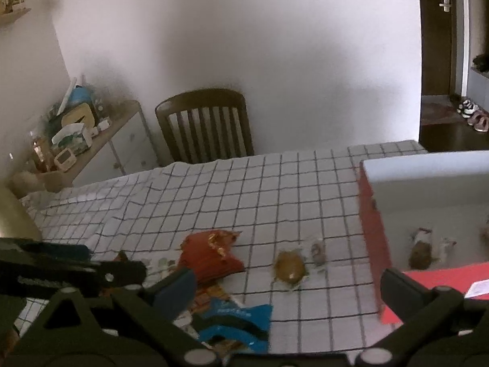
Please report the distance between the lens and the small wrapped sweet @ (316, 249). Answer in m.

~0.433 m.

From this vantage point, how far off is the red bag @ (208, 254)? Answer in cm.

~39.4 cm.

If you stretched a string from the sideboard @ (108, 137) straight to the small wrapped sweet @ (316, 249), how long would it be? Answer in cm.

~96.4 cm.

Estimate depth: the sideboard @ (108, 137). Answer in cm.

~97.6 cm.

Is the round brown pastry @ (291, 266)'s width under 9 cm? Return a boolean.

True

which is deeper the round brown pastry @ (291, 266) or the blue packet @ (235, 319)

The round brown pastry.

